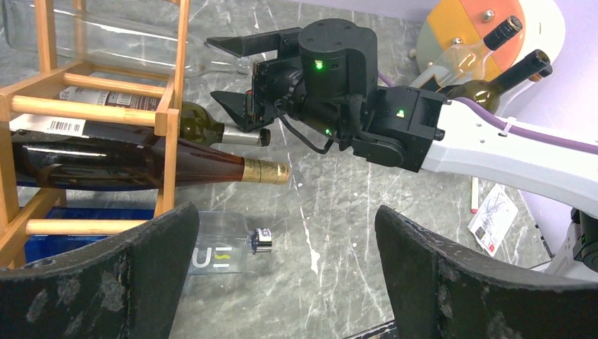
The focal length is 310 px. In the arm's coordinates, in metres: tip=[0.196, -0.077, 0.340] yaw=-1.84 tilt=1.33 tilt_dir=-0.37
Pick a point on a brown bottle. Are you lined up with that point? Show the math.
Brown bottle: pixel (141, 162)
Where the gripper would land if lowered straight down: (214, 266)
Gap right in the image ≈ -0.093 m
Gap up in the image ≈ 0.086 m
Image right, in the arm's axes = (cos(yaw), sin(yaw)) = (cos(-1.84), sin(-1.84)) = (-0.266, -0.964)
Image up, in the arm's axes = (-sin(yaw), cos(yaw)) = (0.964, -0.266)
Move = gap right * image right + gap up * image up = -0.093 * (-0.266, -0.964) + 0.086 * (0.964, -0.266) = (0.108, 0.067) m
Target = tip + move = (0.196, -0.077) + (0.108, 0.067) = (0.304, -0.010) m
Distance to move = sqrt(0.108^2 + 0.067^2) = 0.127 m
Lined up (within 0.02 m)? 0.127 >= 0.02, so no
